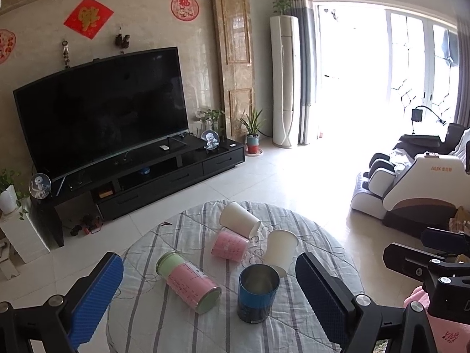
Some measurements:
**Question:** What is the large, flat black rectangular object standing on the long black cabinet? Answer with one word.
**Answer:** Television

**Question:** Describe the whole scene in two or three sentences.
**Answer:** A round table covered with a striped cloth holds several cups and cylindrical containers, with black robotic parts reaching in from the bottom and right edges. Behind it is a living room with a large television on a long black cabinet, potted plants and red decorations on the wall. Bright light comes in through the doorway at the upper right, near a white and black massage chair.

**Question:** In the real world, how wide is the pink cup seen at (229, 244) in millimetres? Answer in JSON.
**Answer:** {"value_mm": 71}

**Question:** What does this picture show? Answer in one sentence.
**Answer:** The picture shows black robotic parts around a cloth-covered table with several cups and containers on it, in a bright living room.

